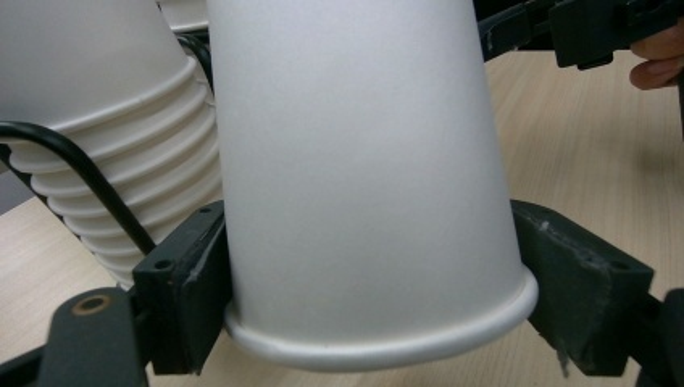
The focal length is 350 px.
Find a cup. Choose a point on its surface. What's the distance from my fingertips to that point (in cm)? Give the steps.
Where the fingertips would meet: at (373, 213), depth ≈ 11.2 cm
Cup: at (363, 176), depth ≈ 6.1 cm
Forward = object depth - fingertip depth = 6.1 - 11.2 = -5.1 cm
Right of the fingertips ≈ -0.7 cm
Down from the fingertips ≈ -0.9 cm
Total distance = √(forward² + right² + down²) = √((-5.1)² + (-0.7)² + (-0.9)²) = 5.2 cm
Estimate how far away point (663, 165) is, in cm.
23.8
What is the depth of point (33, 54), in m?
0.11
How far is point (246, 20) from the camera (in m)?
0.07
